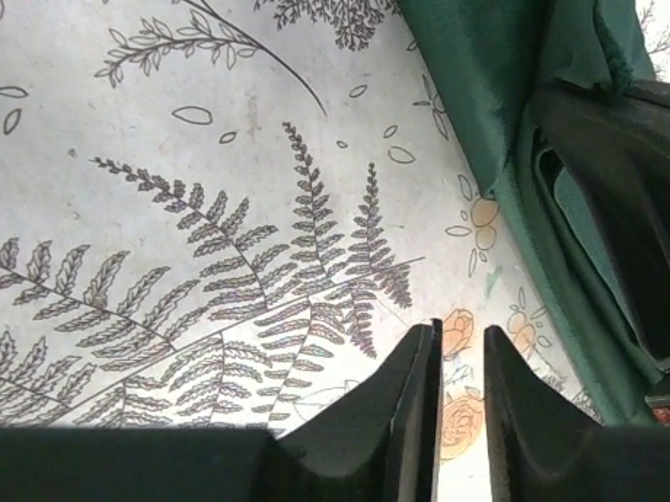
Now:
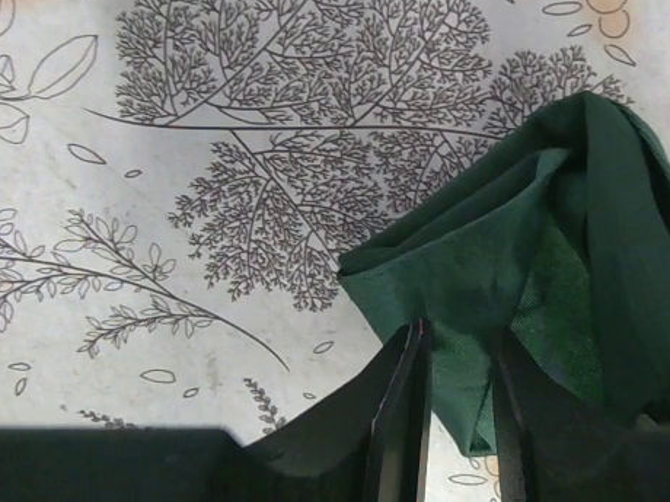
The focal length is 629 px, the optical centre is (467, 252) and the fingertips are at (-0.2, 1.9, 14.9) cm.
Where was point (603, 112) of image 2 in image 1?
out of view
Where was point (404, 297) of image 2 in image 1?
[466, 18]
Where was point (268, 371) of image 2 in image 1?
[307, 115]
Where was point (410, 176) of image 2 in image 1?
out of view
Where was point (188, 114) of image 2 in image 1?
out of view
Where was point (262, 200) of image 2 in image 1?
out of view
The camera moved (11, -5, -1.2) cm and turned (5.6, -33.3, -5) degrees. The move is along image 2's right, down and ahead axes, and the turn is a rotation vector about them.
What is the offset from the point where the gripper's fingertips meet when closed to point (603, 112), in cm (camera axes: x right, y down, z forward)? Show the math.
In image 1: out of view, so can't triangulate
Depth by eye ≈ 14.9 cm
Right of the camera = (x - centre x) * depth / focal length = (603 - 467) * 14.9 / 629 = 3.2 cm
Down from the camera = (y - centre y) * depth / focal length = (112 - 252) * 14.9 / 629 = -3.3 cm
From the fingertips = (right, down, depth) - fingertips = (3.2, -3.3, 14.9) - (-0.2, 1.9, 14.9) = (3.4, -5.2, 0.0) cm
Between the fingers? no
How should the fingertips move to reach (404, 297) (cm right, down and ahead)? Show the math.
In image 1: (466, 18)
Lens distortion: small
Corrected for the turn = (466, 18) rotated by (-5.6, 33.3, 5) degrees = (895, 67)
Disparity in x = 895 - 404 = 491 px
Pixels from centre = 895 - 467 = 428 px
Depth = (focal length * move right - pixels from centre * move ahead) / disparity = (629 * 11 - 428 * (-1.2)) / 491 = (6919 - (-513.6)) / 491 = 7432.6 / 491 = 15.1 cm
Right of the camera = (x - centre x) * depth / focal length = (404 - 467) * 15.1 / 629 = -1.5 cm
Down from the camera = (y - centre y) * depth / focal length = (297 - 252) * 15.1 / 629 = 1.1 cm
From the fingertips = (right, down, depth) - fingertips = (-1.5, 1.1, 15.1) - (-0.2, 1.9, 14.9) = (-1.3, -0.8, 0.2) cm
Between the fingers? maybe
